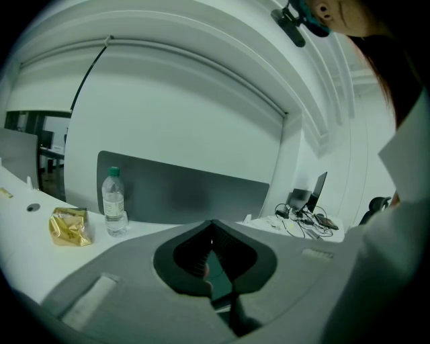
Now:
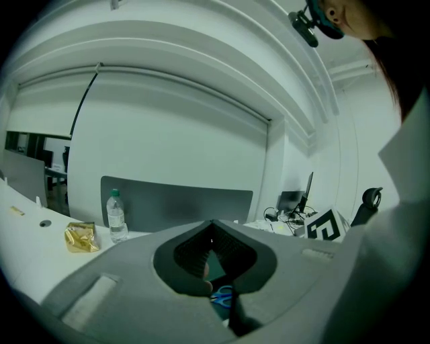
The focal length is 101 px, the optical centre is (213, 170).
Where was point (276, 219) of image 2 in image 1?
[287, 216]
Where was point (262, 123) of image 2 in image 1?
[278, 115]
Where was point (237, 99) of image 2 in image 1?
[256, 85]
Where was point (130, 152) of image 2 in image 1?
[136, 129]
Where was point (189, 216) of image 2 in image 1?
[200, 206]
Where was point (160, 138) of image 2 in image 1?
[171, 116]
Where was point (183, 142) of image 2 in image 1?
[196, 124]
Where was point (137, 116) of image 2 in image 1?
[147, 91]
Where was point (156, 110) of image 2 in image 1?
[169, 86]
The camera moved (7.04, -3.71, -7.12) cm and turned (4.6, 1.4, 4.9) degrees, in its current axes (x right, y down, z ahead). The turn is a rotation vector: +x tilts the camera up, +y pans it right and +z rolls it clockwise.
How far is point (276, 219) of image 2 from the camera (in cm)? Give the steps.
In image 1: (287, 216)
Lens distortion: too large to triangulate
Estimated depth ≈ 68.6 cm
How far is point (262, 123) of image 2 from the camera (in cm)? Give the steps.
In image 1: (278, 115)
Lens distortion: too large to triangulate
Estimated depth ≈ 106.5 cm
